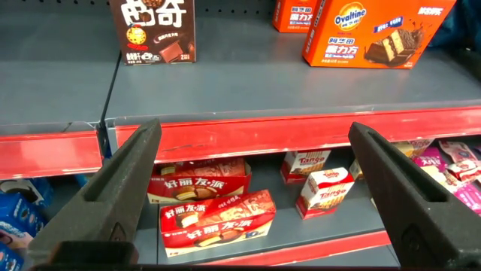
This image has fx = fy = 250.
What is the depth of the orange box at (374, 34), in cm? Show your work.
True size ≈ 17.5 cm
Endpoints: (307, 34), (434, 34)
Size in pixels = 434 − 307 = 127 px
Depth = focal length × true size ÷ size in pixels = 250 × 17.5 ÷ 127 = 34.4 cm
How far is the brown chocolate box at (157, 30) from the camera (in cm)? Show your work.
True size ≈ 8.9 cm
Endpoints: (117, 32), (194, 29)
Size in pixels = √((194 − 117)² + (32 − 29)²) = 77 px
Depth = focal length × true size ÷ size in pixels = 250 × 8.9 ÷ 77 = 28.9 cm
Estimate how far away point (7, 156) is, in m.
0.221
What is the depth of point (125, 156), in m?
0.095
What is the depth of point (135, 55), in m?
0.304
